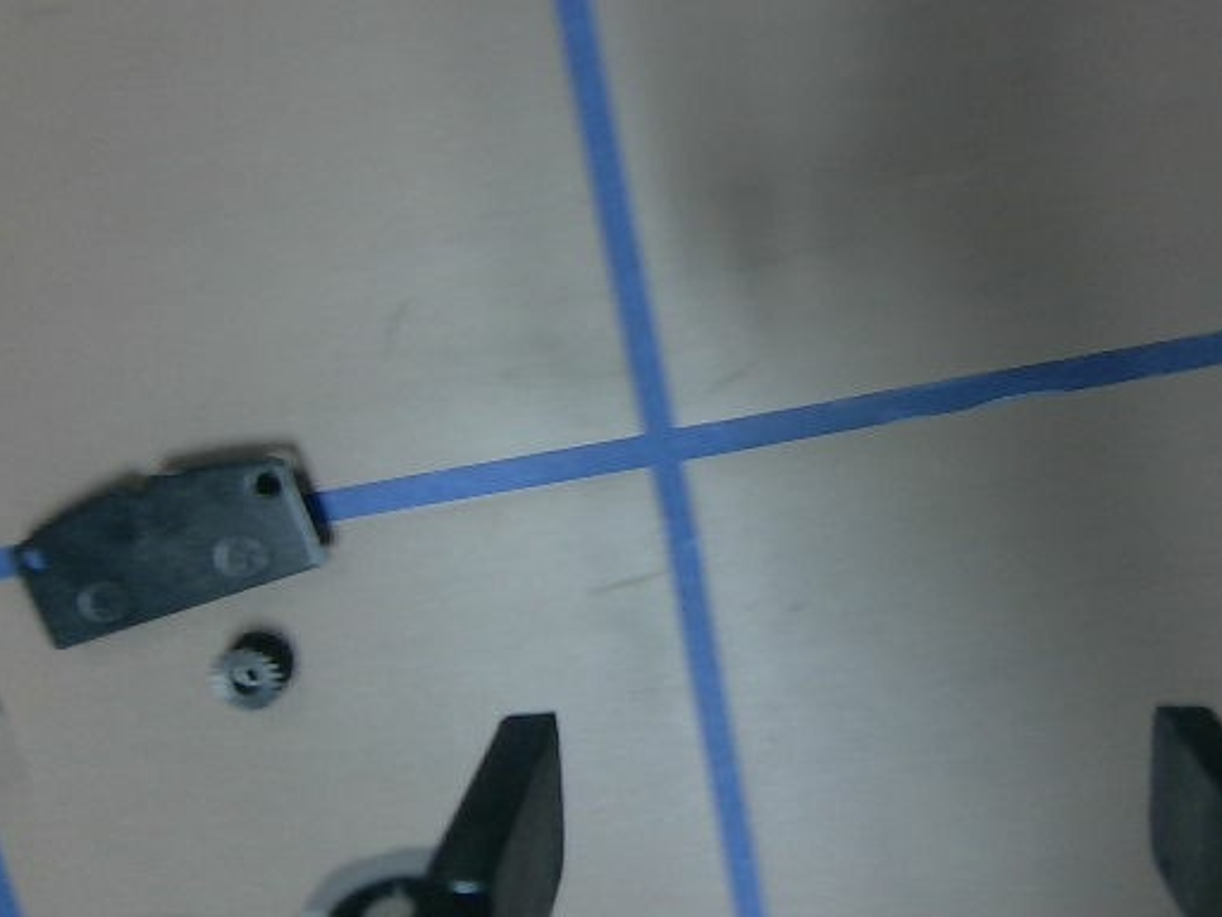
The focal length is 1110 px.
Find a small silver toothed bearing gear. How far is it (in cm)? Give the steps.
Location: (251, 672)
Edges: (230, 645), (277, 693)
Apparent size = √((277 - 230)² + (693 - 645)²) = 67 px
True size ≈ 2.0 cm
Depth = focal length × true size / apparent size = 1110 × 2.0 / 67 = 33.1 cm
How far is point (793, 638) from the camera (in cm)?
34.6
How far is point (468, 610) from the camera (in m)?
0.343
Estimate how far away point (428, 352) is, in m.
0.326
